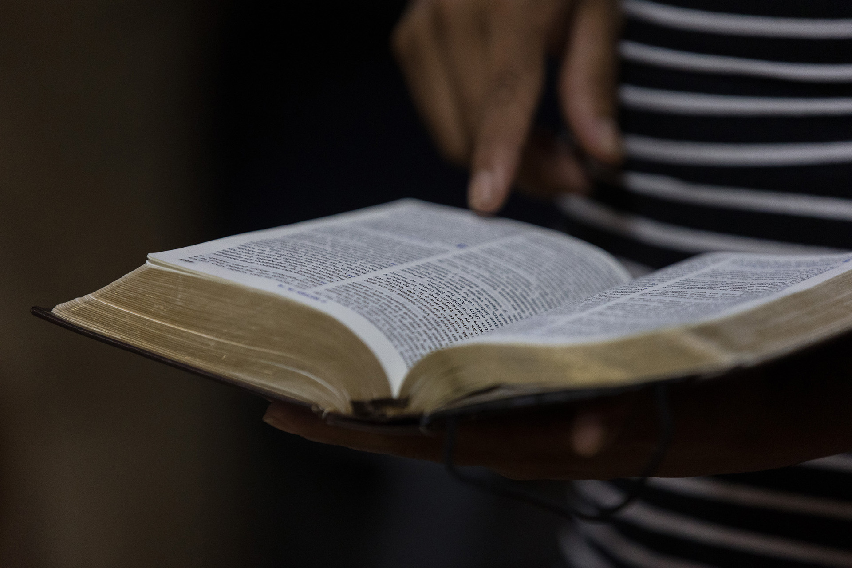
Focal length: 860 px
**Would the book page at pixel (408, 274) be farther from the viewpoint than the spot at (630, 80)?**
No.

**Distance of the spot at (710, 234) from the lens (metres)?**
0.39 metres.

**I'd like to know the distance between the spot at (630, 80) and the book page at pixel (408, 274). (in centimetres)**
18 centimetres.

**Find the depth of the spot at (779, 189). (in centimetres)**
36 centimetres.

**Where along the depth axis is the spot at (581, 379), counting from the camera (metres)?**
0.22 metres.

